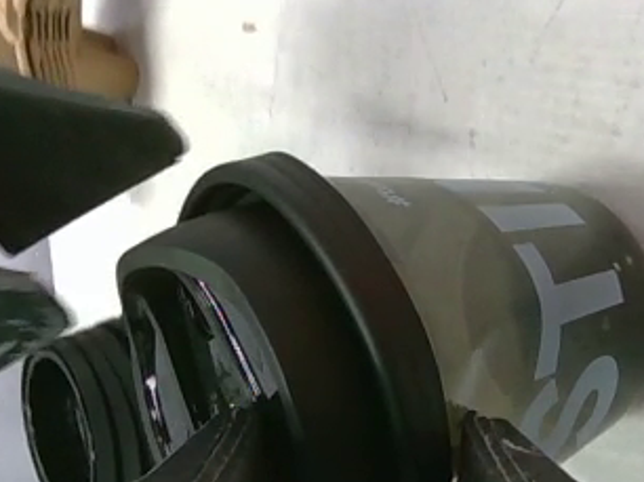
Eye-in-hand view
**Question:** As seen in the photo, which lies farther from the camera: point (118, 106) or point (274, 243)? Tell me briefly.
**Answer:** Between point (118, 106) and point (274, 243), the more distant from the lens is point (118, 106).

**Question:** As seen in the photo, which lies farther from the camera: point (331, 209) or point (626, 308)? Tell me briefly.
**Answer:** Between point (331, 209) and point (626, 308), the more distant from the lens is point (626, 308).

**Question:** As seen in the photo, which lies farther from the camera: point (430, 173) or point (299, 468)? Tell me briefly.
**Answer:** Between point (430, 173) and point (299, 468), the more distant from the lens is point (430, 173).

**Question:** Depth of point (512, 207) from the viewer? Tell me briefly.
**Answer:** Relative to the camera, point (512, 207) sits at a depth of 174 mm.

